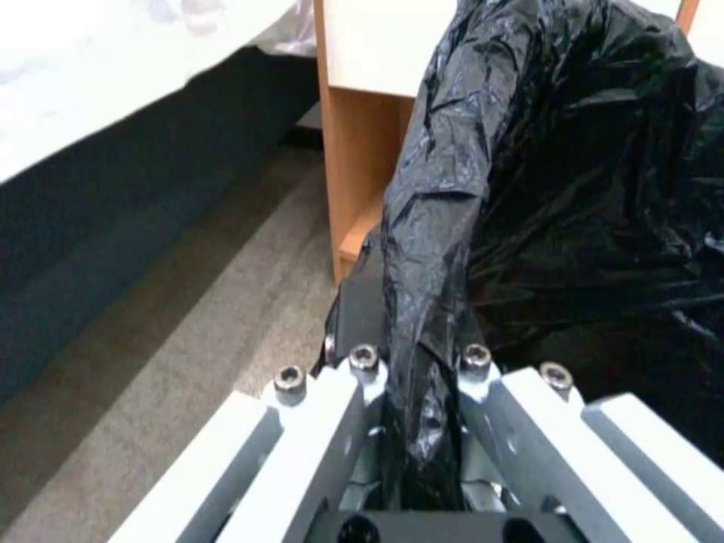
Of the point at column 435, row 388 and the point at column 166, row 286, nearest the camera position is the point at column 435, row 388.
Ranking the point at column 358, row 102 and the point at column 258, row 183 by depth, the farther comes out as the point at column 258, row 183.
The segment joining the point at column 50, row 334 and the point at column 258, row 183 has a length of 24.7 inches.
From the lens, the point at column 50, row 334 is about 13.5 inches away.
Seen from the camera, the point at column 373, row 211 lies at a depth of 28.2 inches.
The scene depth at the point at column 315, row 114 is 40.8 inches.
The distance from the point at column 435, row 388 to the point at column 373, row 211 is 25.1 inches.
